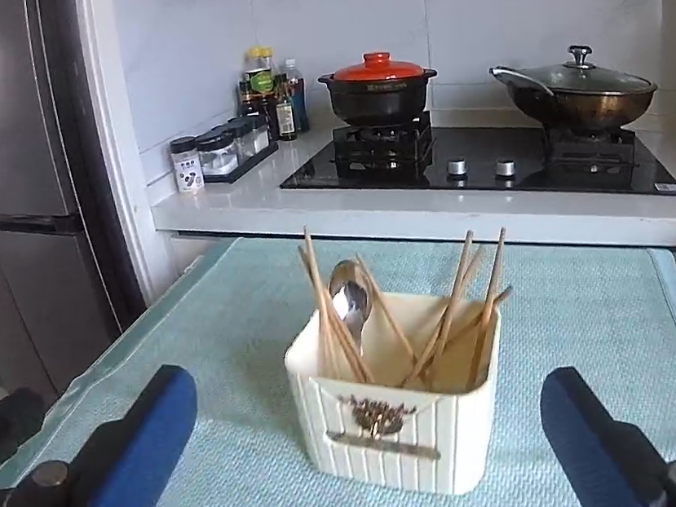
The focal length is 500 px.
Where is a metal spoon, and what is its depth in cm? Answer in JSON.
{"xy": [349, 297], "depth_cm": 46.1}
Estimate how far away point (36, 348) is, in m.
1.23
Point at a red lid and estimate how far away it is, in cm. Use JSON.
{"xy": [376, 68], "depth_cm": 99.8}
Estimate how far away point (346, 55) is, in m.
1.29
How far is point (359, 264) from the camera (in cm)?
47.3
